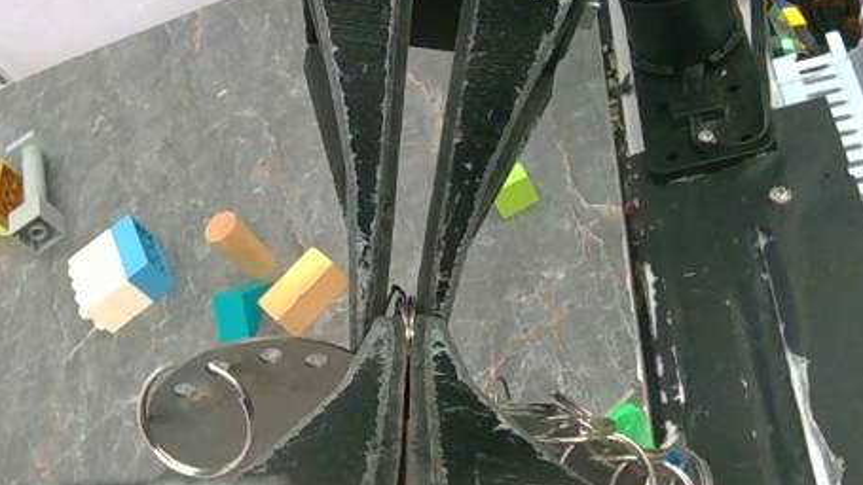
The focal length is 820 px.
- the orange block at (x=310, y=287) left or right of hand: left
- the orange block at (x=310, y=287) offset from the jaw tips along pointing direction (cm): 21.4
